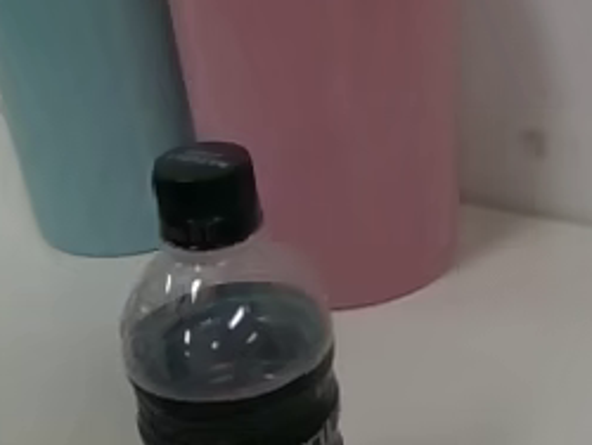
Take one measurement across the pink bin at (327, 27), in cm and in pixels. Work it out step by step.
Physical size: about 14.3 cm
Edge pixels: (187, 83), (452, 80)
Size in pixels = sqrt((452 - 187)^2 + (83 - 80)^2) = 265 px
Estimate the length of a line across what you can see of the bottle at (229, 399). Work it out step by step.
Physical size: about 6.4 cm
Edge pixels: (139, 418), (334, 379)
Size in pixels = sqrt((334 - 139)^2 + (418 - 379)^2) = 199 px
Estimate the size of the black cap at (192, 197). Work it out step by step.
Physical size: about 2.8 cm
Edge pixels: (158, 203), (254, 188)
Size in pixels = sqrt((254 - 158)^2 + (203 - 188)^2) = 97 px
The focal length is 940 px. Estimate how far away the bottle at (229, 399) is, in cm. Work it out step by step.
Distance = focal length * physical size / size in pixels = 940 * 6.4 / 199 = 30.2 cm
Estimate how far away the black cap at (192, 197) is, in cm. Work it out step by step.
Distance = focal length * physical size / size in pixels = 940 * 2.8 / 97 = 27.1 cm
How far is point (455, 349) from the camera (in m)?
0.49
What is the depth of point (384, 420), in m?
0.45
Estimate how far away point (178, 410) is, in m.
0.28
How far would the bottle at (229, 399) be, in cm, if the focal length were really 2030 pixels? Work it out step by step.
Distance = focal length * physical size / size in pixels = 2030 * 6.4 / 199 = 65.3 cm
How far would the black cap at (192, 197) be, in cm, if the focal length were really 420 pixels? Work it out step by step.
Distance = focal length * physical size / size in pixels = 420 * 2.8 / 97 = 12.1 cm
